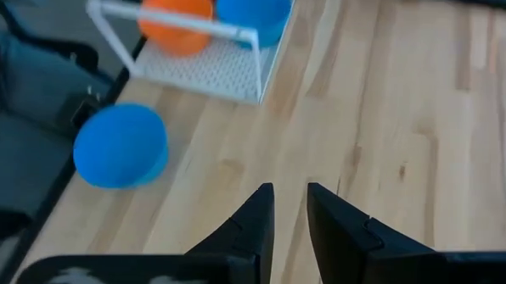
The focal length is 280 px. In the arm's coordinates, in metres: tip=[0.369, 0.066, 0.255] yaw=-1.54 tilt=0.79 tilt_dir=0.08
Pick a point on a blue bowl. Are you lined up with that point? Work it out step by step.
Blue bowl: at (121, 140)
Going straight down, the gripper lands at: (288, 253)
Error right in the picture ≈ -0.240 m
Error up in the picture ≈ 0.154 m
Picture right, in the arm's axes = (cos(yaw), sin(yaw)) = (cos(-1.54), sin(-1.54)) = (0.031, -1.000)
Picture up, in the arm's axes = (-sin(yaw), cos(yaw)) = (1.000, 0.031)
Move = error right × picture right + error up × picture up = -0.240 × (0.031, -1.000) + 0.154 × (1.000, 0.031) = (0.147, 0.245) m
Target = tip + move = (0.369, 0.066) + (0.147, 0.245) = (0.516, 0.311) m
Length of the move = √(0.147² + 0.245²) = 0.286 m
Lined up (within 0.02 m)? 0.286 ≥ 0.02, so no
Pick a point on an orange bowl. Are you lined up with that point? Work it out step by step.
Orange bowl: at (180, 41)
Going straight down, the gripper lands at: (288, 253)
Error right in the picture ≈ -0.159 m
Error up in the picture ≈ 0.300 m
Picture right, in the arm's axes = (cos(yaw), sin(yaw)) = (cos(-1.54), sin(-1.54)) = (0.031, -1.000)
Picture up, in the arm's axes = (-sin(yaw), cos(yaw)) = (1.000, 0.031)
Move = error right × picture right + error up × picture up = -0.159 × (0.031, -1.000) + 0.300 × (1.000, 0.031) = (0.295, 0.168) m
Target = tip + move = (0.369, 0.066) + (0.295, 0.168) = (0.664, 0.234) m
Length of the move = √(0.295² + 0.168²) = 0.339 m
Lined up (within 0.02 m)? 0.339 ≥ 0.02, so no
